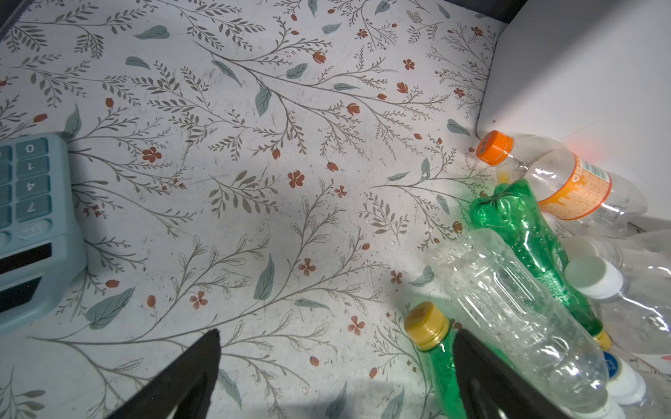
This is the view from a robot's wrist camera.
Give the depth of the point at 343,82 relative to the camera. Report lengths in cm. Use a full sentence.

Relative to the camera, the point at 343,82 sits at a depth of 27.5 cm.

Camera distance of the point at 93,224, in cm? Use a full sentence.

From the lens, the point at 93,224 is about 18.5 cm away.

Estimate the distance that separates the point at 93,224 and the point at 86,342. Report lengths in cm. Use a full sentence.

Measured point to point, the point at 93,224 and the point at 86,342 are 8.0 cm apart.

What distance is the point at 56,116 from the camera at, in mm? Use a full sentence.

The point at 56,116 lies at roughly 203 mm from the camera.

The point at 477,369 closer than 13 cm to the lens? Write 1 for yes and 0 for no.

1

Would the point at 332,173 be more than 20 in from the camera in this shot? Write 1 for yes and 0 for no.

0

